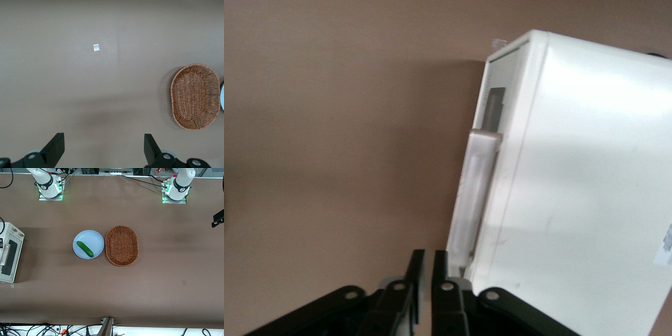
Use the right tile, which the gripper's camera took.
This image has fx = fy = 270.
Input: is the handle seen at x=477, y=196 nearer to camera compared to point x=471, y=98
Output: yes
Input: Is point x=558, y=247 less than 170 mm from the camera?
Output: no
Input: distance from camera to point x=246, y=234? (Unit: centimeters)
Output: The estimated depth of point x=246, y=234 from the camera is 43.4 cm.
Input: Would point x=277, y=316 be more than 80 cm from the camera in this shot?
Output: no
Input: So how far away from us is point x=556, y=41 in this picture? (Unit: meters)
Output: Point x=556, y=41 lies at roughly 0.195 m from the camera.
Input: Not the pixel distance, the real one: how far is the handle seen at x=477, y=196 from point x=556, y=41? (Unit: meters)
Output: The Euclidean distance from the handle seen at x=477, y=196 to point x=556, y=41 measures 0.138 m.
